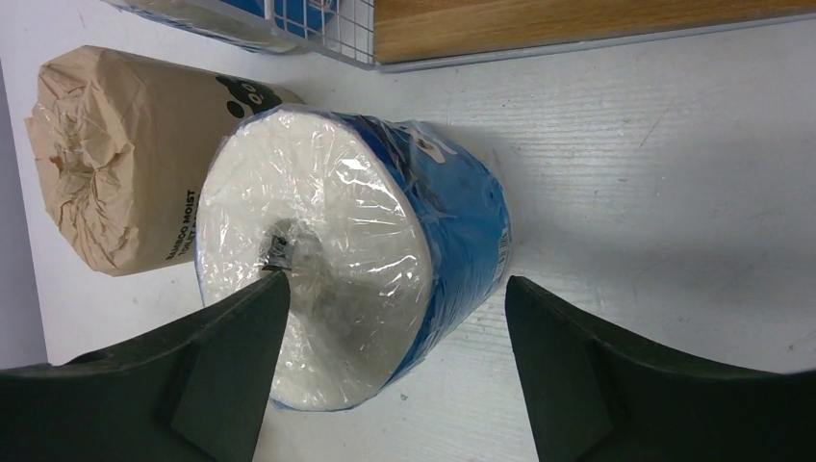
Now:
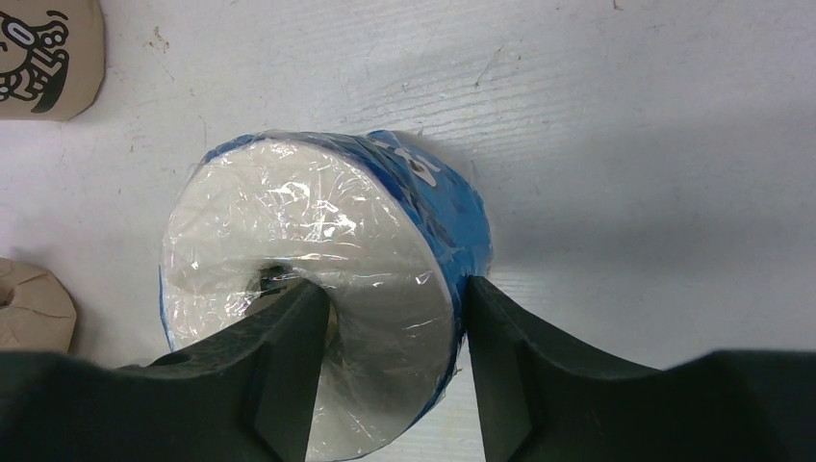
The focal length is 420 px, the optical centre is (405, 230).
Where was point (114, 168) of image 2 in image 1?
hidden
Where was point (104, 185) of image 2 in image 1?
hidden
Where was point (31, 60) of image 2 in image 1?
hidden
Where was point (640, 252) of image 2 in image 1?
out of view
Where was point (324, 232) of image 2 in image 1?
moved
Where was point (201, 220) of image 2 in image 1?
moved
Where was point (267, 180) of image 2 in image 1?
moved
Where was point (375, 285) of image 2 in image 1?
moved
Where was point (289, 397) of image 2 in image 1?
on the gripper
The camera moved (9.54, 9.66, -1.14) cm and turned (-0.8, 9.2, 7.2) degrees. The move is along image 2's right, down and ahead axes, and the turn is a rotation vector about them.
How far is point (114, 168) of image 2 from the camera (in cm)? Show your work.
Match in image 1: hidden, so can't triangulate
Depth by eye: about 28.9 cm
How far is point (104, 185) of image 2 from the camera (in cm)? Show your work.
Match in image 1: hidden, so can't triangulate
Depth by eye: about 29.6 cm
